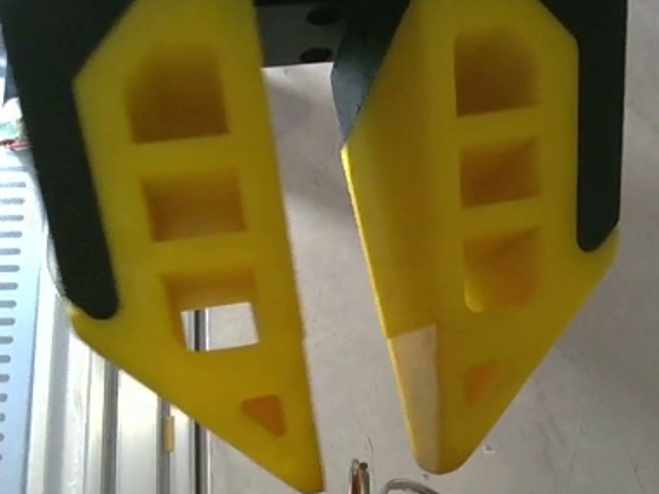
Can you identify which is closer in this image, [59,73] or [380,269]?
[59,73]

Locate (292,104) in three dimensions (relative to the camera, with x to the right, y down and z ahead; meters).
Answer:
(-0.025, -0.095, 0.468)

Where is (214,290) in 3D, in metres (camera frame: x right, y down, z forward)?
(-0.014, 0.005, 0.082)

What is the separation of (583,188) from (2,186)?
1.353 ft

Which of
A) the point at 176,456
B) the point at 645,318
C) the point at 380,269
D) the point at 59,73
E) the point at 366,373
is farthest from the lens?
the point at 645,318

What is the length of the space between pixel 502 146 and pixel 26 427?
14.36 inches

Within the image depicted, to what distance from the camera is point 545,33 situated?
81 mm

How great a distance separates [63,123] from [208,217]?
1.9 centimetres

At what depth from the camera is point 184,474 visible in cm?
37.4

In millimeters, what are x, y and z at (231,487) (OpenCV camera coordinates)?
(-54, 134, 373)

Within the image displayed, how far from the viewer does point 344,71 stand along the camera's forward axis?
0.126 m

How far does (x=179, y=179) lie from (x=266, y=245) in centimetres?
1.2

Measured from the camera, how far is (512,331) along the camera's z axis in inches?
3.46

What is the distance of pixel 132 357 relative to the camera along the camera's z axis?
0.257 feet

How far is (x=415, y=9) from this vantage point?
3.20 inches

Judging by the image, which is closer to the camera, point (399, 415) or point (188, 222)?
point (188, 222)

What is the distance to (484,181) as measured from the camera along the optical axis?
90 millimetres

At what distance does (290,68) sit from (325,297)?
0.167 m

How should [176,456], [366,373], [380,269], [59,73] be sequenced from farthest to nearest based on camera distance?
[366,373] → [176,456] → [380,269] → [59,73]

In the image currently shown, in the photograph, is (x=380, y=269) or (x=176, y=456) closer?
(x=380, y=269)

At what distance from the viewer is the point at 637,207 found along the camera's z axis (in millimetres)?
469

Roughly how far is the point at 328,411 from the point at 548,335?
1.045 ft

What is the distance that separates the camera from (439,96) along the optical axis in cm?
8.1
